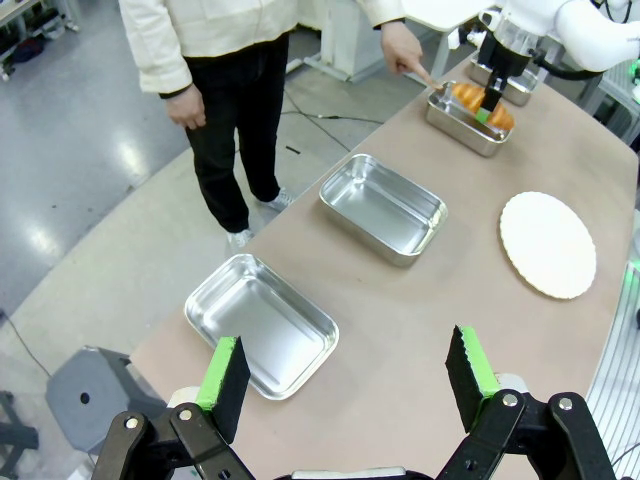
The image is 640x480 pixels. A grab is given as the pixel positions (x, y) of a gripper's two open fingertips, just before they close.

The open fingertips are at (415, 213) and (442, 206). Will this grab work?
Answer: Yes

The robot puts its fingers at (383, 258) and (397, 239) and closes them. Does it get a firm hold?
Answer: No

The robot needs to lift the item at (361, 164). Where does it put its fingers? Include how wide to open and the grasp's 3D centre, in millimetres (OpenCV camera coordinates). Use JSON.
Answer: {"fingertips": [[411, 236], [437, 254]], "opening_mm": 49, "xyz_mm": [165, 0, 556]}

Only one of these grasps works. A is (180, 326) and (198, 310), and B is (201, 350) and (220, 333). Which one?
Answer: B

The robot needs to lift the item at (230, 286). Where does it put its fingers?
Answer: [[277, 312], [316, 291]]

